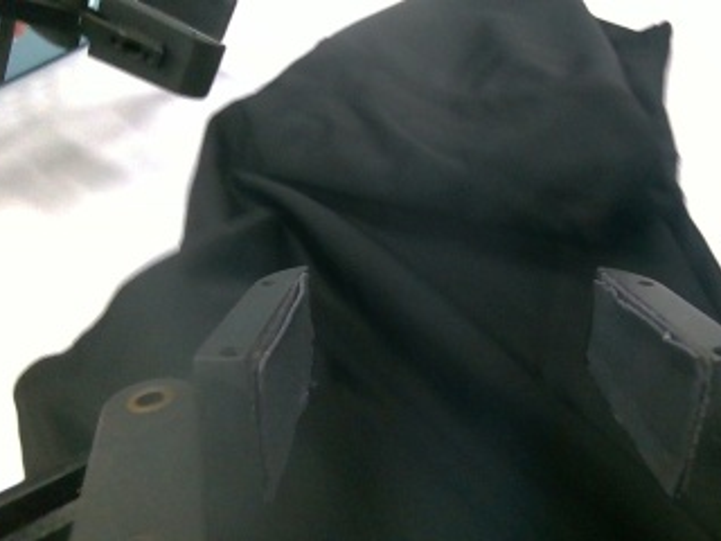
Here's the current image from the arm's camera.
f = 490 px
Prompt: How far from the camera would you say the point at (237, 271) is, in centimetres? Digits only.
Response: 18.6

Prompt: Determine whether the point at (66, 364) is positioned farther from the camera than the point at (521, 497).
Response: Yes

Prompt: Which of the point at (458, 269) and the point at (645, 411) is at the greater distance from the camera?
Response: point at (458, 269)

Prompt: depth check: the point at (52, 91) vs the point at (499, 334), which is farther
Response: point at (52, 91)

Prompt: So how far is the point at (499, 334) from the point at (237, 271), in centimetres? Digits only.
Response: 9.7

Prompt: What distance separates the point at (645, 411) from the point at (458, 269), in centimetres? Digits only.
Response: 9.8

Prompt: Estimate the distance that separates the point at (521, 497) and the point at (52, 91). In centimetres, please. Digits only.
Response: 30.6

